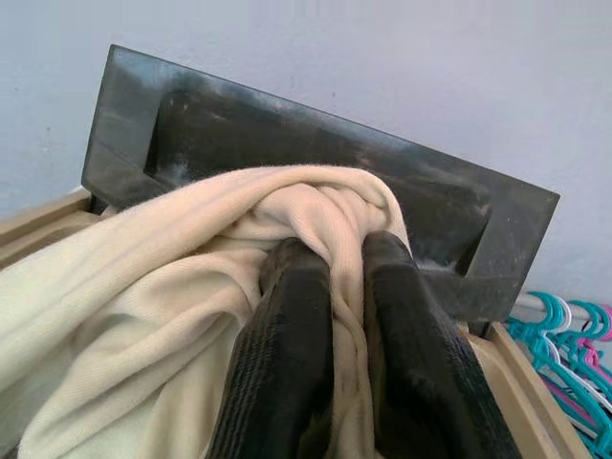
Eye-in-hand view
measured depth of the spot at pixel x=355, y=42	41.3 centimetres
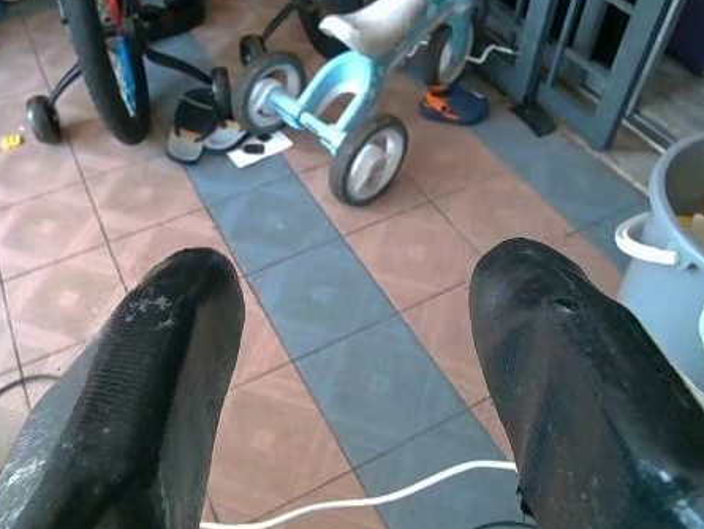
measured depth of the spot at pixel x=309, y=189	121.3 centimetres
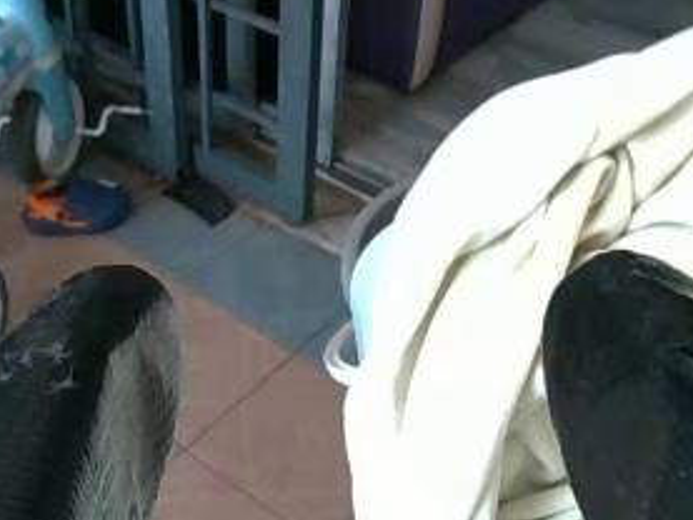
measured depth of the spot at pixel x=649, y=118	25.2 centimetres
